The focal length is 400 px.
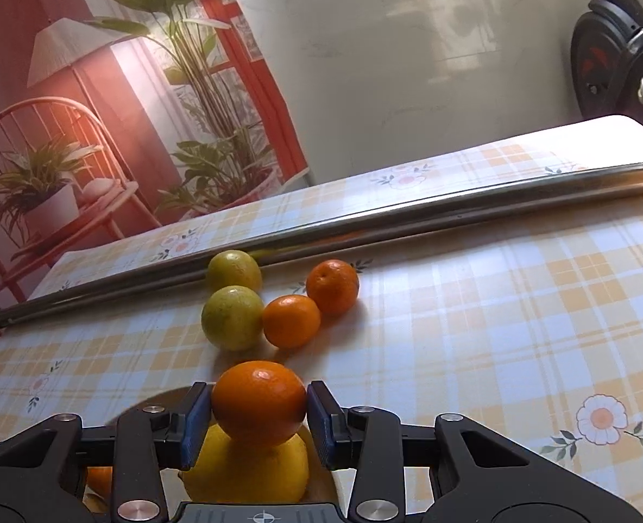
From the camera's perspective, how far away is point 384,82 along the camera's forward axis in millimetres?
1284

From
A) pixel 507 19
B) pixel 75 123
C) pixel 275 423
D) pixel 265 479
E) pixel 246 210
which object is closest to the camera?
pixel 275 423

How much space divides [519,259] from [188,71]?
0.969 metres

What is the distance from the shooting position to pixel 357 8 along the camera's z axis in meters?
1.131

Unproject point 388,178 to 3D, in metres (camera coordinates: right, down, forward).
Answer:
(0.076, -0.093, 0.442)

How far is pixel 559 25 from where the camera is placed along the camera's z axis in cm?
104.9

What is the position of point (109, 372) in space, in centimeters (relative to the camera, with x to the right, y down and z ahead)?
(-19.0, 9.9, 32.2)

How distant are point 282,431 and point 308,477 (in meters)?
0.068

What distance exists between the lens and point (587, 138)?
38.3 centimetres

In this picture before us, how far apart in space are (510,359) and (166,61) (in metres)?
1.026

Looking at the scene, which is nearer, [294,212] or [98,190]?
[294,212]

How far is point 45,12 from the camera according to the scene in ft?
2.164

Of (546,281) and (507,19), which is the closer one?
(546,281)

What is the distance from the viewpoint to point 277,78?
1.284 m

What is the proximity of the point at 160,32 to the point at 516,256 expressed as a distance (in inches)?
39.08

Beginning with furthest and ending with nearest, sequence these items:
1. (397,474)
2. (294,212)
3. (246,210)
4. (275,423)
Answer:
(246,210) → (294,212) → (275,423) → (397,474)

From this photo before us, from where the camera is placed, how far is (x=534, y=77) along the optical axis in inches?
46.81

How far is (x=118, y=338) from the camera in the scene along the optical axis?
0.358 m

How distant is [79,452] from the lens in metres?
0.072

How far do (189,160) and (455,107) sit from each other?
36.05 inches

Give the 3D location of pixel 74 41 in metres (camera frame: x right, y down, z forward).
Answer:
(-0.559, -0.550, 0.736)

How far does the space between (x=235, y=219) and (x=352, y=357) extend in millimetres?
277

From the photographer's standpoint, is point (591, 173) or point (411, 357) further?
point (591, 173)
